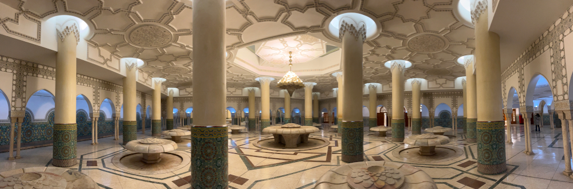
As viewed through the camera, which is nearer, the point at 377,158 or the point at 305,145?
the point at 377,158

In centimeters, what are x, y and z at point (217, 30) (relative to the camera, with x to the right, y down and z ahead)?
(-91, -85, 355)

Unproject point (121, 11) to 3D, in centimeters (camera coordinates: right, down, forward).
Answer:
(-306, -153, 500)

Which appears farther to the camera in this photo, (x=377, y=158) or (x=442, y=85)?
(x=442, y=85)

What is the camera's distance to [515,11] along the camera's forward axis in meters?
3.88

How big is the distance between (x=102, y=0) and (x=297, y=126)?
5.78m

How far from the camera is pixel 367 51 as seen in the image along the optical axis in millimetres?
8000

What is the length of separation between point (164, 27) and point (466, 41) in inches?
287

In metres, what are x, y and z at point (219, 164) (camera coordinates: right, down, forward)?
(-0.84, 0.89, 3.41)

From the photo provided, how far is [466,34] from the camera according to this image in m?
6.31

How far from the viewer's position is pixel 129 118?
8781 millimetres

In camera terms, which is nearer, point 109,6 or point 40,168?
point 40,168

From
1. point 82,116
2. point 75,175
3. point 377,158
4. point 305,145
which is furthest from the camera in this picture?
point 82,116

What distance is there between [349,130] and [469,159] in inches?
106

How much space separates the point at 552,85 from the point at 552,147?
152 inches

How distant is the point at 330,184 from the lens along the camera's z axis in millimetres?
2561

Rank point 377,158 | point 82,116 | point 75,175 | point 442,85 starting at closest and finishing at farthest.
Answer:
point 75,175 → point 377,158 → point 82,116 → point 442,85

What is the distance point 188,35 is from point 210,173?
4.17 metres

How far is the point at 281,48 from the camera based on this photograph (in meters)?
10.0

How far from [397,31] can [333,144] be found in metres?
3.85

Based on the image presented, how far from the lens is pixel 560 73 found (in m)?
4.03

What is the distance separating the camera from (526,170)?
15.0 feet

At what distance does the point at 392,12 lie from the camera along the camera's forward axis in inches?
206
